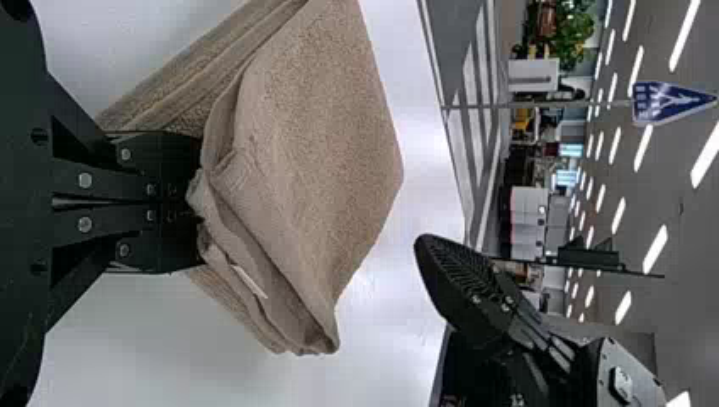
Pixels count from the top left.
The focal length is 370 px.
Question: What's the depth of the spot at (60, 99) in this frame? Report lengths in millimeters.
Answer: Its depth is about 111 mm.

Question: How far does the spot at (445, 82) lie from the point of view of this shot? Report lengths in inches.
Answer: 140.7 in from the camera.

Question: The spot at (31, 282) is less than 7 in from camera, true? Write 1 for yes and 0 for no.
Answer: 1

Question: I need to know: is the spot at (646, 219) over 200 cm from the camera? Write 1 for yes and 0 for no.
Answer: 1

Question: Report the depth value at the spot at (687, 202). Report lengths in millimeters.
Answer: The depth is 4564 mm.

